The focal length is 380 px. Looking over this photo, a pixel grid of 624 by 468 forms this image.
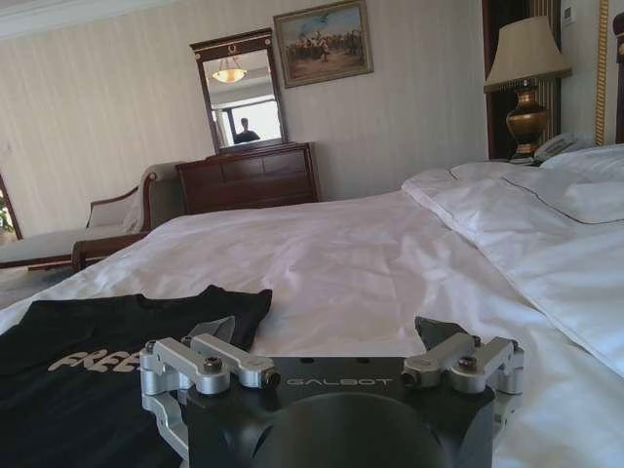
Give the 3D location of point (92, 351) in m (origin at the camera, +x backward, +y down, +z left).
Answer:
(-0.598, 0.180, 0.339)

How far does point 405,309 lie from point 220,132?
3.36 metres

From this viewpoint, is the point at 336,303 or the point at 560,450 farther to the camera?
the point at 336,303

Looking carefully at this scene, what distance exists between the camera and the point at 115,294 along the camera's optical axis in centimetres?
83.3

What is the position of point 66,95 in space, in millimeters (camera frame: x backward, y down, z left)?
(-3728, -1404, 2369)

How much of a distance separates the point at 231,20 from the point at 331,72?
100.8 cm

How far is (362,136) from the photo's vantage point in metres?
3.53

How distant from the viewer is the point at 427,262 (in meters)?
0.73

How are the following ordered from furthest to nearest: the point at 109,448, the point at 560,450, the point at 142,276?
the point at 142,276, the point at 109,448, the point at 560,450

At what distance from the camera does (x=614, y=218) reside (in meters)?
0.60

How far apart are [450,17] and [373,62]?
2.381 ft

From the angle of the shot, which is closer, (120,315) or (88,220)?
(120,315)

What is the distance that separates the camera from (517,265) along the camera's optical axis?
1.855ft

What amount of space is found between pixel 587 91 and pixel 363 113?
1.84 meters

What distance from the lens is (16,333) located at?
0.64 meters

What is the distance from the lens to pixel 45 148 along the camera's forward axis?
3.89 metres

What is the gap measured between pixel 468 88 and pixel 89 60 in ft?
11.60

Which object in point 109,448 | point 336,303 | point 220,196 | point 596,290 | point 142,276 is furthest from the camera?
point 220,196

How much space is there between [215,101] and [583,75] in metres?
2.81

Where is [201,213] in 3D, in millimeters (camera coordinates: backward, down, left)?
(-3335, -212, 924)

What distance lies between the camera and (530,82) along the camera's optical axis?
209.8cm

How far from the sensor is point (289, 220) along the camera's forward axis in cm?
133.4

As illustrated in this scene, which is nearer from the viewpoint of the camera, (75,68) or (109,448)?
(109,448)
